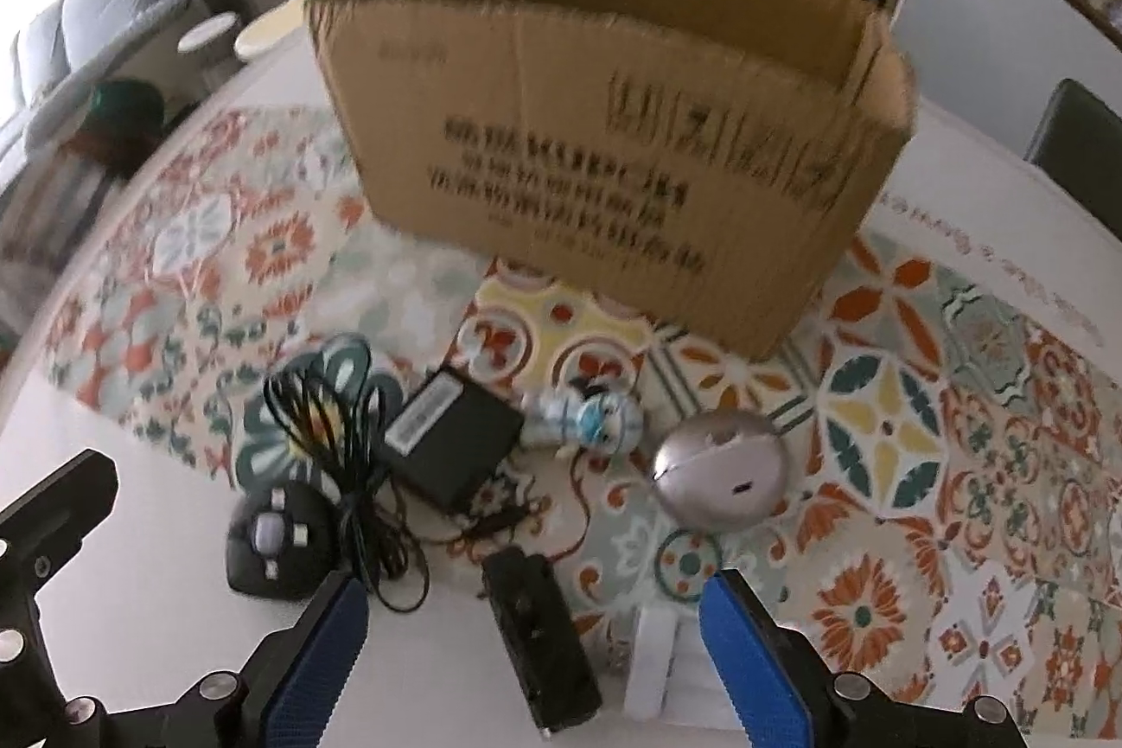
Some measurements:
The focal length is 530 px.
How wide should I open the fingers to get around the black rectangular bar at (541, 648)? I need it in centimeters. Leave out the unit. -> 2.6
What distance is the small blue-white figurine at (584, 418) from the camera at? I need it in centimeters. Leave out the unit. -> 21.5
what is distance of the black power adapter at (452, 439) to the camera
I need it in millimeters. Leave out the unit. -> 208
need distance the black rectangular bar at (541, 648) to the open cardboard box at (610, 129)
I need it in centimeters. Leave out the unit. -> 18.7
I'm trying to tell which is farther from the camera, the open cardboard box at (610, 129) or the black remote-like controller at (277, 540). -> black remote-like controller
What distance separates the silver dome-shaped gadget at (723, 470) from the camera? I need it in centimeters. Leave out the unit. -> 20.1
